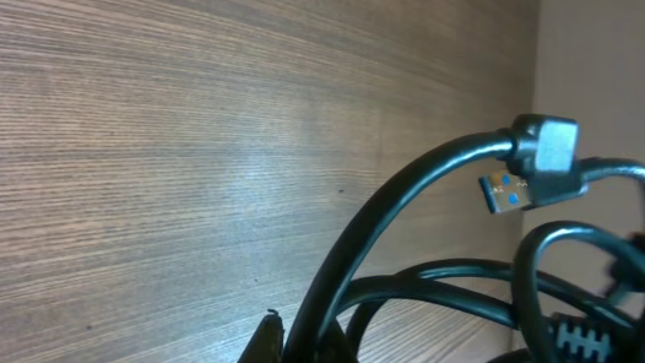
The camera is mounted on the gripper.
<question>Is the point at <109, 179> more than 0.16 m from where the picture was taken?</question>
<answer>yes</answer>
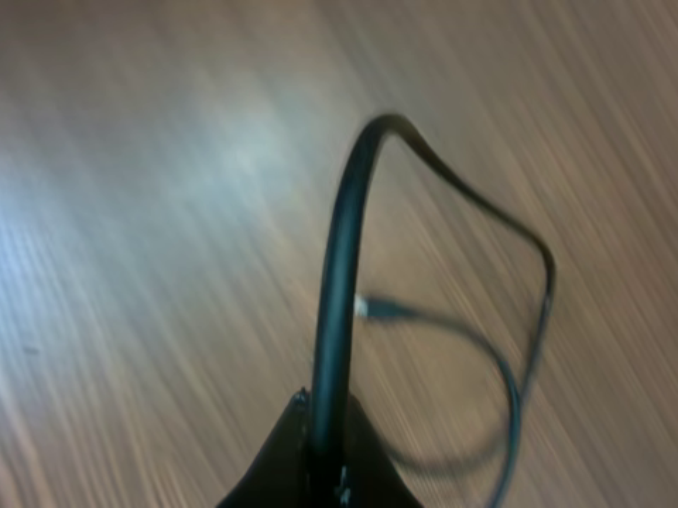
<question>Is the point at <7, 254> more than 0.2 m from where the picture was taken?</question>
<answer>yes</answer>
